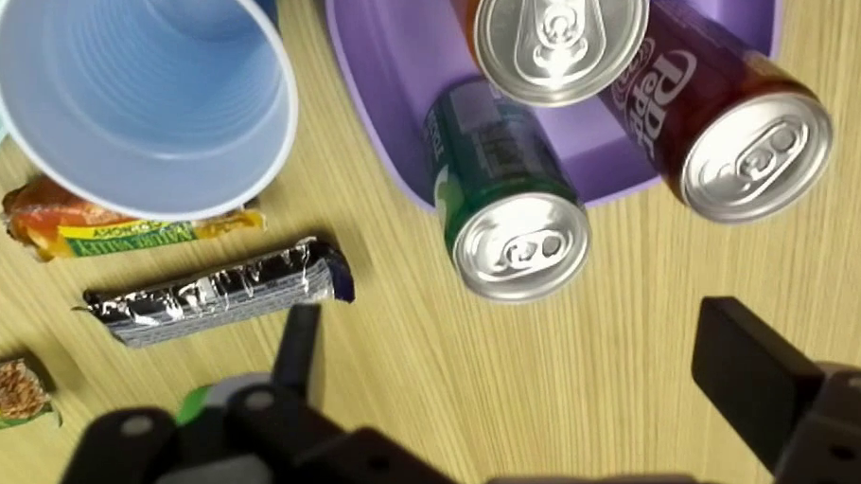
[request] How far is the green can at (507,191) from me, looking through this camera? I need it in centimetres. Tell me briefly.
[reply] The distance between the lens and the green can at (507,191) is 25.1 centimetres.
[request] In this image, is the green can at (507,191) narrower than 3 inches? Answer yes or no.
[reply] Yes.
